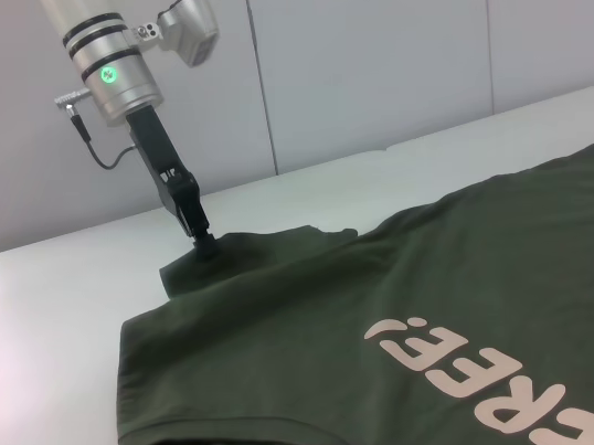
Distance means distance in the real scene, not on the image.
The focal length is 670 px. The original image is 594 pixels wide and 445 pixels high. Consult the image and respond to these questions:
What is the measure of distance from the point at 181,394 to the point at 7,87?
1.772ft

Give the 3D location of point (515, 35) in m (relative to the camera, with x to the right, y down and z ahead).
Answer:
(0.340, -0.291, 1.056)

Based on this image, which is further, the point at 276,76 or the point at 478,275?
the point at 276,76

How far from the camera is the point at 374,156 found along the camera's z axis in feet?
3.129

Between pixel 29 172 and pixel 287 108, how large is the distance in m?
0.354

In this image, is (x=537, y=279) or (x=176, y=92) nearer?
(x=537, y=279)

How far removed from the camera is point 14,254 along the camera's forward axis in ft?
2.641

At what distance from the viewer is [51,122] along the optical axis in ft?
2.731

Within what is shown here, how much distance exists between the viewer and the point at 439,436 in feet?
1.185

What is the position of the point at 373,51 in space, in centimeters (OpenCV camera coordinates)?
(11.1, -24.8, 97.2)

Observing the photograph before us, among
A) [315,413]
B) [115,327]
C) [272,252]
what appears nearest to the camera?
[315,413]

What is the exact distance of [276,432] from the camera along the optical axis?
1.250 feet

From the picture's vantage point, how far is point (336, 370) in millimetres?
436

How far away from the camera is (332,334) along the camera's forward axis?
1.571 feet

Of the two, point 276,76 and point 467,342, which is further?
point 276,76

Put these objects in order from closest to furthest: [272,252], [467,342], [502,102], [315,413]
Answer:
1. [315,413]
2. [467,342]
3. [272,252]
4. [502,102]

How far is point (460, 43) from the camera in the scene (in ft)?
3.358

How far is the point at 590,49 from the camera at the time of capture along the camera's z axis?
43.98 inches

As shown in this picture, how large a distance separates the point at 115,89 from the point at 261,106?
397 millimetres

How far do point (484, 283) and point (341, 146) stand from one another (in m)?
0.503

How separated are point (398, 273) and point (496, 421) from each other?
0.648 feet

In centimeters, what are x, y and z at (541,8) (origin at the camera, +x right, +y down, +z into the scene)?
(38.2, -33.6, 106.2)

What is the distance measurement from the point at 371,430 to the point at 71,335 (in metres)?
0.311
